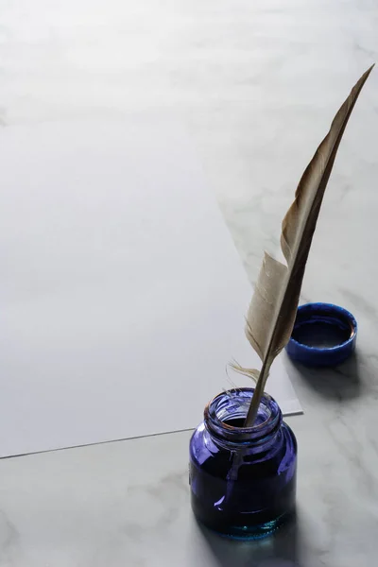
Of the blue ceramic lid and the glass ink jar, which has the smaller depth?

glass ink jar

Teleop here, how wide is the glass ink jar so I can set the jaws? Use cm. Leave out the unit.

4.9

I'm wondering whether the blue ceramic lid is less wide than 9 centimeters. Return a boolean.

True

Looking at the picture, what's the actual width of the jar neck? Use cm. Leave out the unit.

3.5

